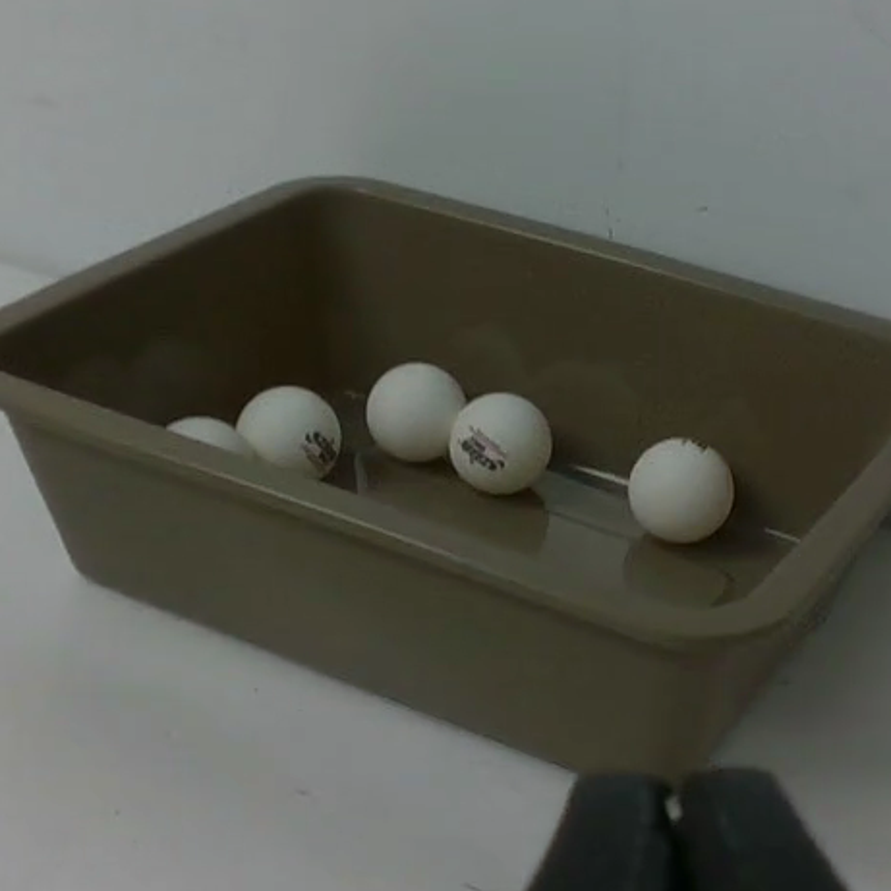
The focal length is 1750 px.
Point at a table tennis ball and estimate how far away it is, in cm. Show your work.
Pixel: (501, 430)
Edges: (451, 443), (551, 443)
Size in the image = 551 - 451 = 100 px
Real size ≈ 3.9 cm
Depth = focal length · real size / size in the image = 1750 · 3.9 / 100 = 68.2 cm
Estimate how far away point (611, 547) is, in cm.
67.2
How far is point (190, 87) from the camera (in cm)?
77.2
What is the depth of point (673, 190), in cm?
68.6
